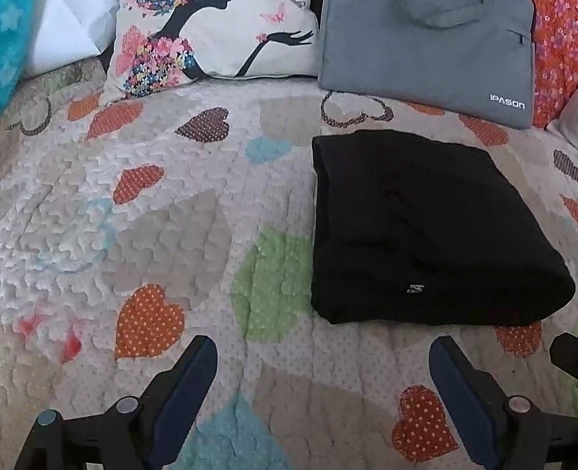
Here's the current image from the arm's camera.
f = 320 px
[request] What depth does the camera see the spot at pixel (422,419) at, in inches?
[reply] approximately 5.8 in
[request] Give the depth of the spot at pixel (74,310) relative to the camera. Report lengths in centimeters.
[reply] approximately 19.9 cm
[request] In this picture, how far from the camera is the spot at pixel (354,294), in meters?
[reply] approximately 0.182 m
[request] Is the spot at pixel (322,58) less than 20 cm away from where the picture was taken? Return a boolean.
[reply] false
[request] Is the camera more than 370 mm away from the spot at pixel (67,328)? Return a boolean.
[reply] false
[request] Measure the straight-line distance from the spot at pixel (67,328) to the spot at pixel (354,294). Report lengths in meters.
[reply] approximately 0.210 m
